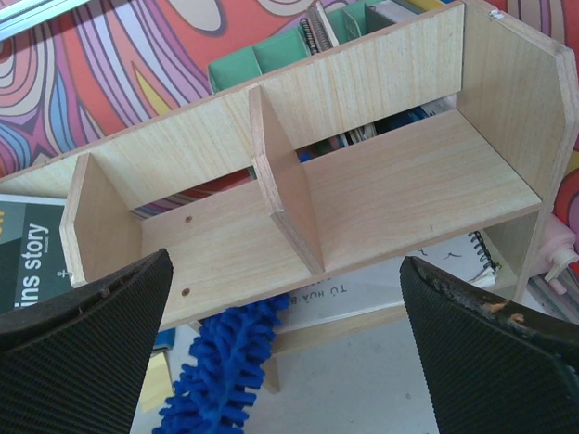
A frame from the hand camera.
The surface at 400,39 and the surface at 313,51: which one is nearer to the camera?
surface at 400,39
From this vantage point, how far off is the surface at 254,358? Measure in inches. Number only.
12.9
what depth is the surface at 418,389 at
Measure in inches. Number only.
18.0
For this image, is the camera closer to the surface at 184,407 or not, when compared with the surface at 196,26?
yes
